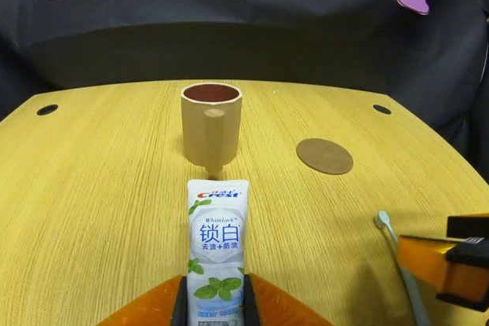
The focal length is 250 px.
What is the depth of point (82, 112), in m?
0.441
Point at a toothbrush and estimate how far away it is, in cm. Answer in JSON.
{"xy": [414, 301], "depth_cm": 16.6}
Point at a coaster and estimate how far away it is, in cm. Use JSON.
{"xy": [324, 155], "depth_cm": 34.8}
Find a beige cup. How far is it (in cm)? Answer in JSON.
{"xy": [216, 93], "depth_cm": 31.2}
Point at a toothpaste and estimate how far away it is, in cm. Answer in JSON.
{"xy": [216, 197], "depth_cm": 14.2}
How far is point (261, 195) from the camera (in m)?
0.285
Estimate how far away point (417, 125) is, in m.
0.473
